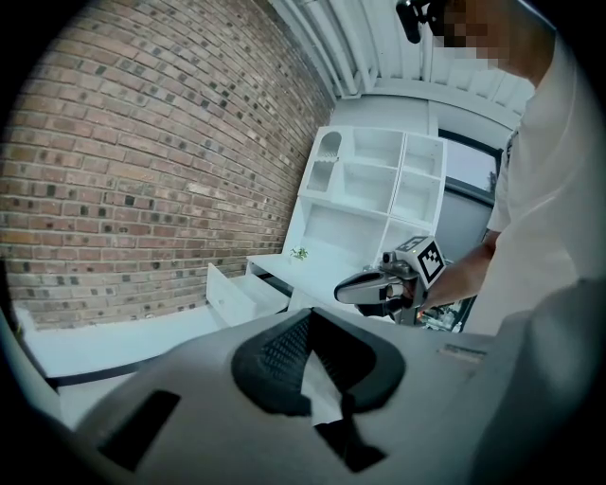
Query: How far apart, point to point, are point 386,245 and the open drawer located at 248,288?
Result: 1028 millimetres.
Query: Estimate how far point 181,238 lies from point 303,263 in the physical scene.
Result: 823 millimetres.
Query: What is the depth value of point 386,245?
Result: 1020 millimetres.
